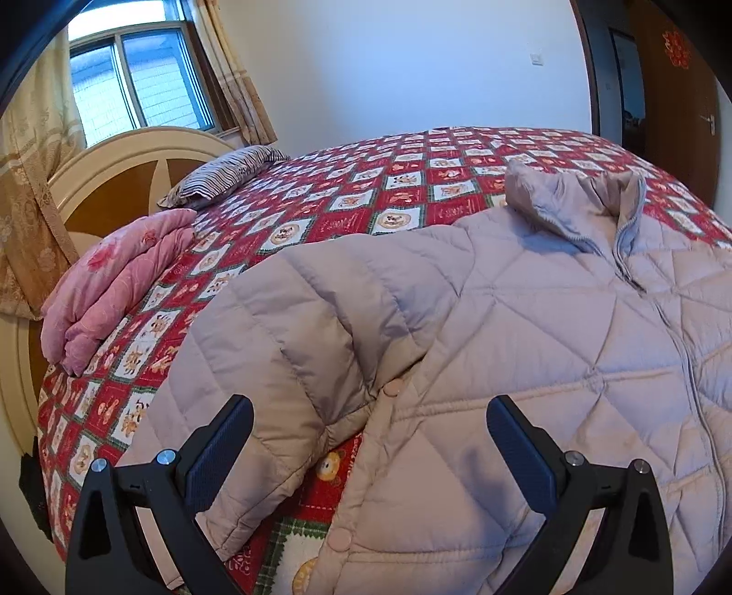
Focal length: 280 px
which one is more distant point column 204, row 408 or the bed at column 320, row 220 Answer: bed at column 320, row 220
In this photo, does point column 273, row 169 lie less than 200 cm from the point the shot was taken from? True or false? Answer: true
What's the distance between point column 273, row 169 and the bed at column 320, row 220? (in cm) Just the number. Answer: 95.1
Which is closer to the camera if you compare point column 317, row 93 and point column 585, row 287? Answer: point column 585, row 287
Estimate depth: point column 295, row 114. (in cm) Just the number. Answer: 161.3
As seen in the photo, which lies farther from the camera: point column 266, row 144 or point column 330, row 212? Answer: point column 266, row 144
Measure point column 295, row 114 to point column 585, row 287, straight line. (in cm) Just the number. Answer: 214.9
